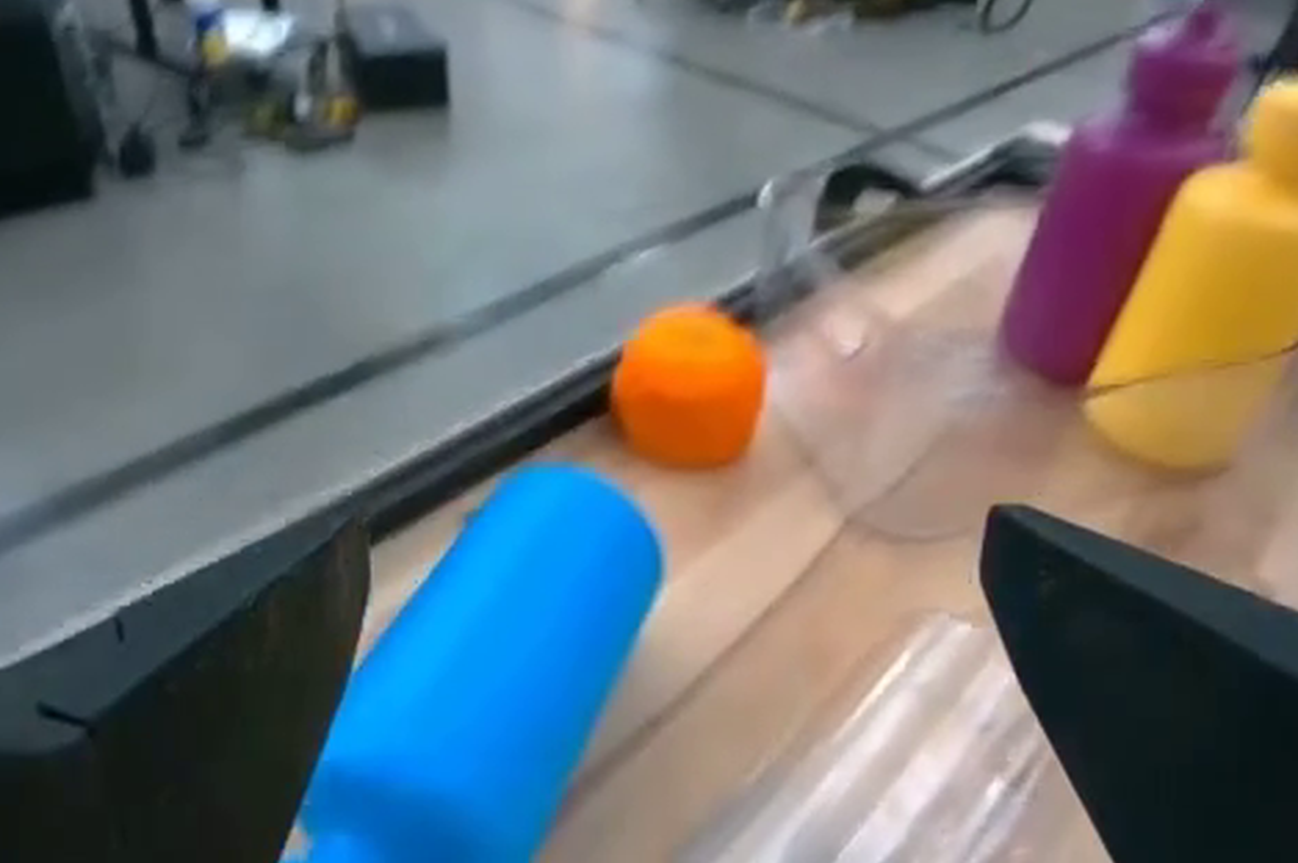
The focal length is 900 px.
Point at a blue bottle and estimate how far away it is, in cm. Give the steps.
Location: (499, 645)
Edge pixels: (376, 641), (587, 739)
Span in the image = √((587 − 376)² + (739 − 641)²) = 233 px
Actual span ≈ 6.9 cm
Depth = focal length × actual span / span in the image = 900 × 6.9 / 233 = 26.7 cm
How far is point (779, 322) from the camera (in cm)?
53.9
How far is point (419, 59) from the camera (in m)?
2.85
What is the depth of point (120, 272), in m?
2.10
